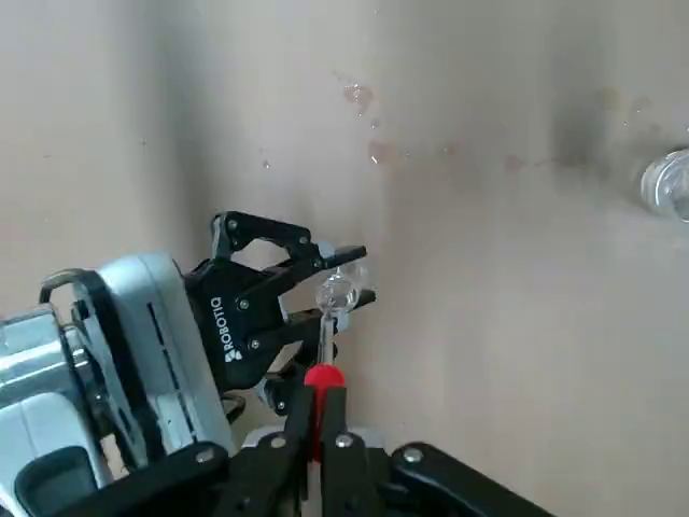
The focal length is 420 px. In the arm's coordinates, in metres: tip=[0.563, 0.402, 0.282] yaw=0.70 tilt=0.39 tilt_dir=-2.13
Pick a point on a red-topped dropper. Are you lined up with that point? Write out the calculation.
Red-topped dropper: pixel (325, 378)
Where the gripper would land: (443, 252)
Offset right in the image ≈ 0.001 m
Offset up in the image ≈ 0.012 m, ignoring height (the point only appears below the landing spot because of the viewpoint)
Image right, in the arm's axes = (cos(yaw), sin(yaw)) = (cos(0.70), sin(0.70)) = (0.765, 0.644)
Image up, in the arm's axes = (-sin(yaw), cos(yaw)) = (-0.644, 0.765)
Move = offset right · image right + offset up · image up = 0.001 · (0.765, 0.644) + 0.012 · (-0.644, 0.765) = (-0.007, 0.010) m
Goal = tip + move = (0.563, 0.402) + (-0.007, 0.010) = (0.556, 0.412) m
Distance to move = √((-0.007)² + 0.010²) = 0.012 m
Lined up (within 0.02 m)? 0.012 < 0.02, so yes
